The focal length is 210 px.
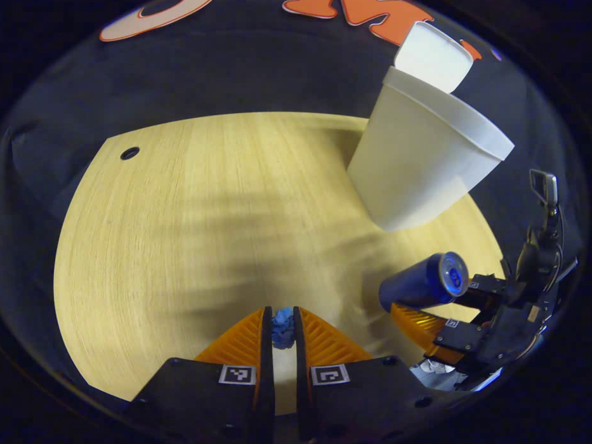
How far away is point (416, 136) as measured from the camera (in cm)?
20.9

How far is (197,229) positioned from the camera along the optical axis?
0.865ft

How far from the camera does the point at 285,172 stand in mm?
358

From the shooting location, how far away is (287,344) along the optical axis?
103mm

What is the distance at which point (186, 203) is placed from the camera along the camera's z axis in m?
0.28

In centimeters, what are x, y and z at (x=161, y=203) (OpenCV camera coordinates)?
(-21.5, -3.5, 27.4)

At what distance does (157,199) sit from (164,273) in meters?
0.14

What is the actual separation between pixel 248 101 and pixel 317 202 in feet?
1.16

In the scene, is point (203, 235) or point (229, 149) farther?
point (229, 149)

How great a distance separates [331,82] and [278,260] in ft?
1.64

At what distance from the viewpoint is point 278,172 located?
1.162 feet

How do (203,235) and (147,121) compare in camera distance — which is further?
(147,121)

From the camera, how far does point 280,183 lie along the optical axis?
13.39 inches

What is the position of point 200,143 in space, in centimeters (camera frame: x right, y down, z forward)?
(-19.7, -19.0, 36.2)

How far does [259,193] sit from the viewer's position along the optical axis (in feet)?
1.05

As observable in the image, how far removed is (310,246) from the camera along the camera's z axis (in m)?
0.29

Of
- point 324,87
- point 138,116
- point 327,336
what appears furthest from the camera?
point 324,87

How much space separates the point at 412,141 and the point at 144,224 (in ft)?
1.34

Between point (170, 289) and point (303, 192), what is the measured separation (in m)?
0.27

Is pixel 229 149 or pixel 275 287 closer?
pixel 275 287

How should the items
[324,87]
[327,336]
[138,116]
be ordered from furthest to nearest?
1. [324,87]
2. [138,116]
3. [327,336]

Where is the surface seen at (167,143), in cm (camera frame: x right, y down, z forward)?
(-27.6, -20.0, 34.7)

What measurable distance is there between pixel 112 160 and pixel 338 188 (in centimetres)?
49.4
